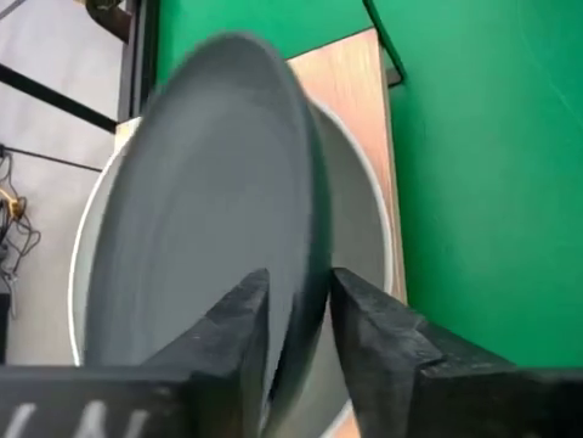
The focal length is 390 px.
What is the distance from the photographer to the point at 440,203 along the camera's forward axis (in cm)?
20.0

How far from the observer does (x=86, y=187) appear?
1.853m

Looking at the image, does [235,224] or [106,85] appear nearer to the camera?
[235,224]

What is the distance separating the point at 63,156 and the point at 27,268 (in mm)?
632

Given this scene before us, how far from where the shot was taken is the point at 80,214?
1.848 metres

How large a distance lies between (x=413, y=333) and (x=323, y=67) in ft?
0.500

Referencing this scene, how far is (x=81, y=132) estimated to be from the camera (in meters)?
1.956

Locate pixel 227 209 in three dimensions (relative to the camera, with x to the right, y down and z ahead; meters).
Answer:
(-0.029, -0.004, 0.175)

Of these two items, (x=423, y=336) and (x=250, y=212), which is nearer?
(x=423, y=336)

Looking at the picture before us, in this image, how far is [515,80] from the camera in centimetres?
19.2

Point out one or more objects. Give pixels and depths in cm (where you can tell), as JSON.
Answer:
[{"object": "light-wood shelf", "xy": [344, 73], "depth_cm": 18.3}, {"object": "dark grey plate", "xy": [216, 208], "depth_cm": 18.2}, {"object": "white plate", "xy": [364, 243]}]

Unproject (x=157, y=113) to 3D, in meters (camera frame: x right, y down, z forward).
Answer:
(-0.076, -0.059, 0.216)

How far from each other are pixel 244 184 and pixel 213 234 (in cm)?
3.0

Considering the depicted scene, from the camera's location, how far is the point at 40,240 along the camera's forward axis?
1992mm

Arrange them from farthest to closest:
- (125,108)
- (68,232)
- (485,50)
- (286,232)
(68,232) > (125,108) > (485,50) > (286,232)

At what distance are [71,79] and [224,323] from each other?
2.477m

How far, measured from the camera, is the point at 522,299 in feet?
0.579

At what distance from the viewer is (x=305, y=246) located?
0.343ft
